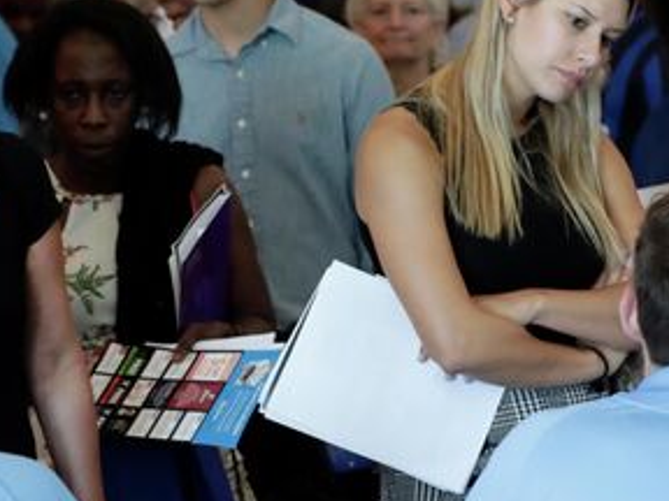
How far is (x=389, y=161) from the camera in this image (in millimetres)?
3274

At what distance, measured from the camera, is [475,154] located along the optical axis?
3.32m

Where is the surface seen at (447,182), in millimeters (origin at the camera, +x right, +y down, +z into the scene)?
(151, -92, 3315)

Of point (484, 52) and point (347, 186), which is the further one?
point (347, 186)

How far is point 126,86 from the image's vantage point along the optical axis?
4115 mm

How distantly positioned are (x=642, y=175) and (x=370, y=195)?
1452 mm

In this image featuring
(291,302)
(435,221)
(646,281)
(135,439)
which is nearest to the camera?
(646,281)

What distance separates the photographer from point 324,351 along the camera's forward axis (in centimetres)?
338

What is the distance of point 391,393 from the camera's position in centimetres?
339

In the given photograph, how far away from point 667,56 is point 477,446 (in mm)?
1880

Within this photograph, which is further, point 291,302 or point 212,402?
point 291,302

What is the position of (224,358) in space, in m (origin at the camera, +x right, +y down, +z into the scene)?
(-0.16, 0.16, 3.68)

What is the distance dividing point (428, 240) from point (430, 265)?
1.3 inches

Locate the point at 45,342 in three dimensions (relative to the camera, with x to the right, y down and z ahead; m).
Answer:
(-0.39, 0.12, 3.31)

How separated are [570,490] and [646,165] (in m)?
2.35

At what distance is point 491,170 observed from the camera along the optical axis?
10.9ft

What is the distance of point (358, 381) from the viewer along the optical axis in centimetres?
339

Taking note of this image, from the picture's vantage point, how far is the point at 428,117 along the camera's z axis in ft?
11.0

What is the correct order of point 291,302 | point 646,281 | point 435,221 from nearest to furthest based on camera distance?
point 646,281
point 435,221
point 291,302

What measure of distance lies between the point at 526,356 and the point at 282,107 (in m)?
1.52

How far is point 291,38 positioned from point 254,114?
0.17m

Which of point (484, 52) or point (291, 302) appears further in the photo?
point (291, 302)

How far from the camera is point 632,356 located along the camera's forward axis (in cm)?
347
